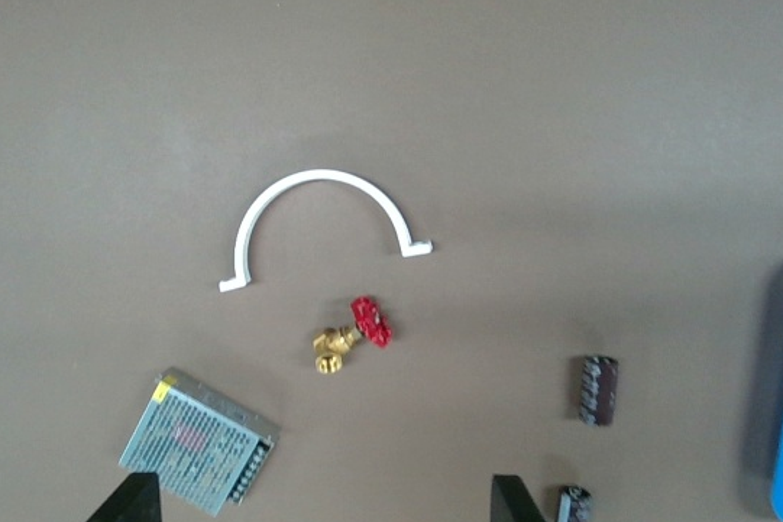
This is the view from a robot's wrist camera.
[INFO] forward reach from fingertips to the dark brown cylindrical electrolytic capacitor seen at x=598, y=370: 35cm.
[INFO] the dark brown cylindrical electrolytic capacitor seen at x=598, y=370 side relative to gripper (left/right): Right.
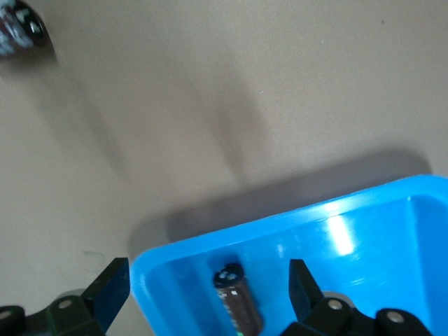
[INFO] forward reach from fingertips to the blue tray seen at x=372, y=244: 7cm.
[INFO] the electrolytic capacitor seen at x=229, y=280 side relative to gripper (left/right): Right.
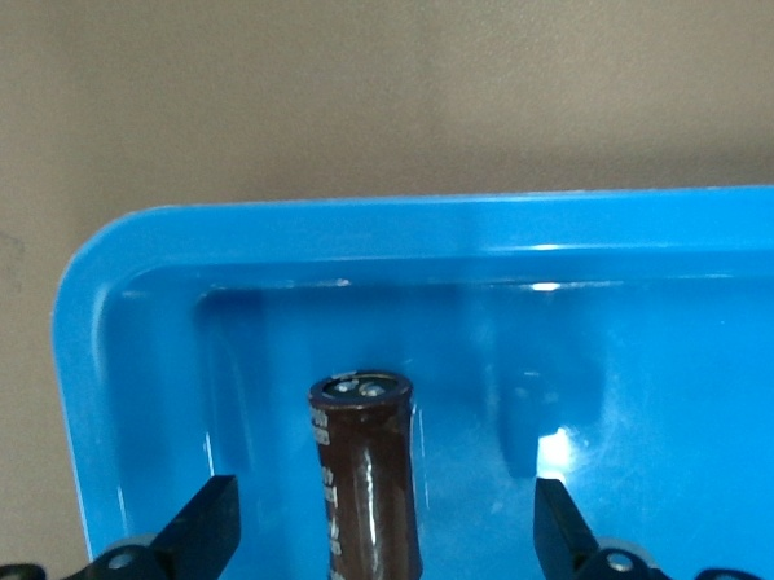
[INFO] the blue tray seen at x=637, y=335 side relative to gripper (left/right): Right.
